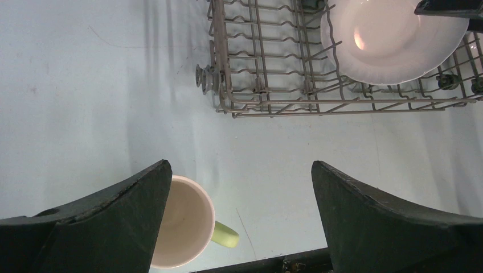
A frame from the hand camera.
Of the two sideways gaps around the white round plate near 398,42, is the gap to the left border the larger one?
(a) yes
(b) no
a
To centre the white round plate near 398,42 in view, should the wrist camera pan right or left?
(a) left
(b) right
b
